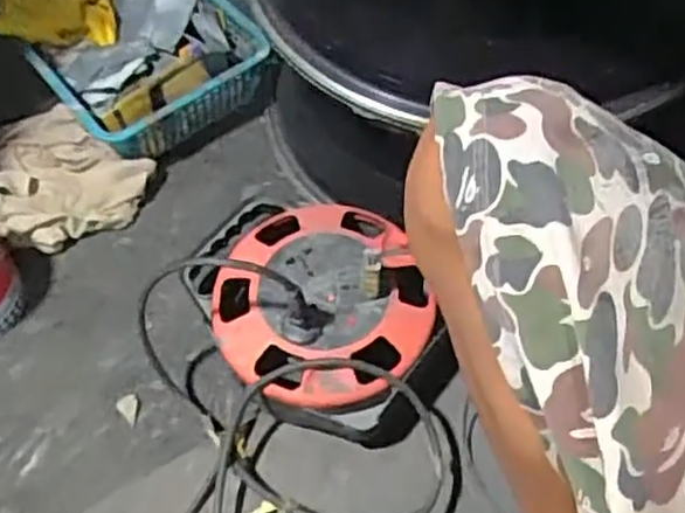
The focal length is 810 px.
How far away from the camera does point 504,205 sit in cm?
38.1

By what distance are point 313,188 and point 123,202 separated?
0.21m

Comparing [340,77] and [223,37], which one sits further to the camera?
[223,37]

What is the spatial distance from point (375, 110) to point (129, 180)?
0.33 m

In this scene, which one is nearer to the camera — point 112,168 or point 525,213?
point 525,213

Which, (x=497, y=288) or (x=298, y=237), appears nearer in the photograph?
(x=497, y=288)

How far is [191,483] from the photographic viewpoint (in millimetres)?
732

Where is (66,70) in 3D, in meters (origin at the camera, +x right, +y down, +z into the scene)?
(-0.322, -0.217, 0.947)

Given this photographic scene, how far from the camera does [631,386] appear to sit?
386 mm

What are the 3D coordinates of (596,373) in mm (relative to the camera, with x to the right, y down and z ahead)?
(120, 55, 382)

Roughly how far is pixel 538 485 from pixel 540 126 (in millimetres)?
257

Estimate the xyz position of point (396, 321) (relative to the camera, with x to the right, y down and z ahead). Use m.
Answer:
(0.049, 0.058, 0.729)

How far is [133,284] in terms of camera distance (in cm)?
86.5

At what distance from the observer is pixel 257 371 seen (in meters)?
0.71

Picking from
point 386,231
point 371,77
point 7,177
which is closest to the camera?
point 371,77

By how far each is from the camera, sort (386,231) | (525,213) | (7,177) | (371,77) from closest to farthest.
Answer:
1. (525,213)
2. (371,77)
3. (386,231)
4. (7,177)

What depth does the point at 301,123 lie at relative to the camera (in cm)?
89.6

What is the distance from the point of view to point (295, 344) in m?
0.71

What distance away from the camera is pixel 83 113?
0.86 m

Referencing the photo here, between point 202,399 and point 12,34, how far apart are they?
486 millimetres

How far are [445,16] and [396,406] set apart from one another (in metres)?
0.33

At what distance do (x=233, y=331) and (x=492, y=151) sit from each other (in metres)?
0.41

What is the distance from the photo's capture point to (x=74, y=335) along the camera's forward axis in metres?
0.83
